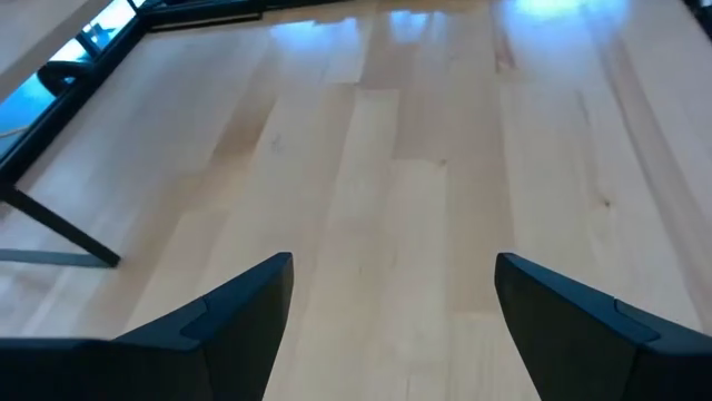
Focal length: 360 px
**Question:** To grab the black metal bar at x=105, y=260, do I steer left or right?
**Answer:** Left

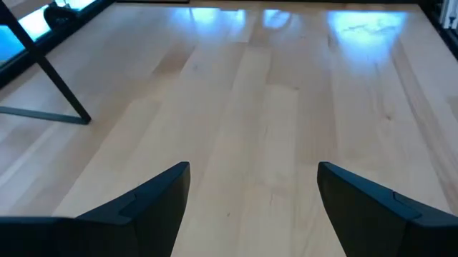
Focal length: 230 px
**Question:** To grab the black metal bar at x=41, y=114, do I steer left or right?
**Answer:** Left

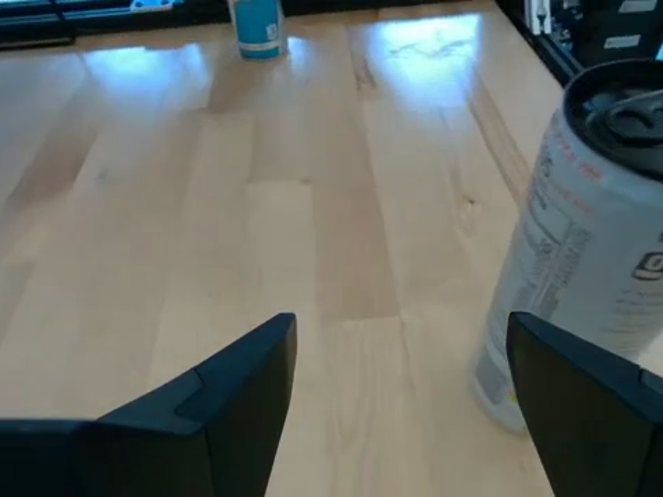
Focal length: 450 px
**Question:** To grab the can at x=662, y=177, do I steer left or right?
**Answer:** Right

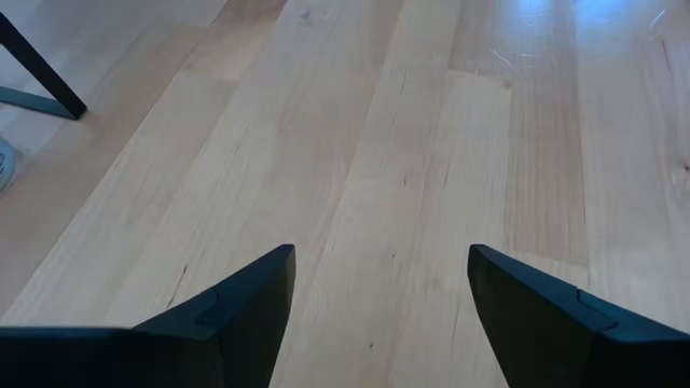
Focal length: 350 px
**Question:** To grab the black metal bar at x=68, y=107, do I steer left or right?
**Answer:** Left

